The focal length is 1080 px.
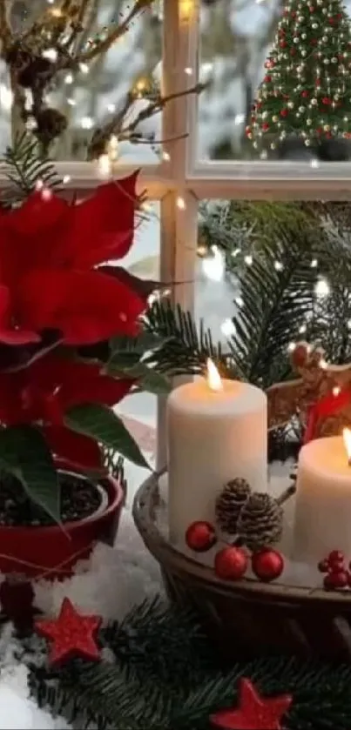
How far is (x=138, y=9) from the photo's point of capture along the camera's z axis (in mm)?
1158

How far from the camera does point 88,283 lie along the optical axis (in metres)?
0.74

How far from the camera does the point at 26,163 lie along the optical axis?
100cm

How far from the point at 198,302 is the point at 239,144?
19cm

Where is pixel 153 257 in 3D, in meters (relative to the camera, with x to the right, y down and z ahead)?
(-0.03, -0.13, 1.26)

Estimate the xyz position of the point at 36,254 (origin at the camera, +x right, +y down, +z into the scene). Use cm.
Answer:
(-10, -8, 75)

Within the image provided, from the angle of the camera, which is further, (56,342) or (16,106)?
(16,106)

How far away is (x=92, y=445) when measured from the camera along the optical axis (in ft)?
2.53

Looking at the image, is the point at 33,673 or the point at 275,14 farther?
the point at 275,14

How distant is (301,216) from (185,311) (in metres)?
0.18

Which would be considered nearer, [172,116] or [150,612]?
[150,612]

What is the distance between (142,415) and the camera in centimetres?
131

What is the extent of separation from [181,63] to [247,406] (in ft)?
1.80

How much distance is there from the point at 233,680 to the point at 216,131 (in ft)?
2.31

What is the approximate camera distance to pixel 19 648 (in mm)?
753

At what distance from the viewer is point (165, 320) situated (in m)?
1.03

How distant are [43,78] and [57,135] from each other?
64mm

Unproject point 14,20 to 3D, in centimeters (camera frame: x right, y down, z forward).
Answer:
(-17, -37, 115)

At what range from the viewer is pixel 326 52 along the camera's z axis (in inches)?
45.6

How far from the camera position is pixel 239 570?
0.70 meters

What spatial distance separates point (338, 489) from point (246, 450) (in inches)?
3.1
